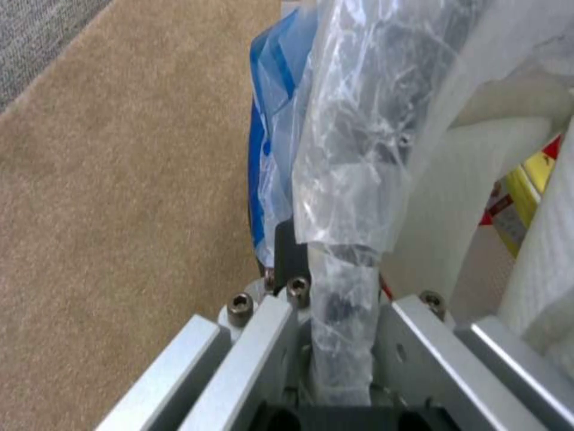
(1) Guess how far pixel (242, 167) is from the lens.
Solution: Depth: 0.460 m.
(2) What's farther from the viewpoint: pixel (183, 295) or pixel (211, 51)?
Solution: Farther: pixel (211, 51)
(3) Pixel (113, 367) vs pixel (130, 87), which is nearer the lens?
Solution: Pixel (113, 367) is the nearer one.
(4) dist pixel (183, 295) to pixel (211, 51)?
Solution: 0.308 m or so.
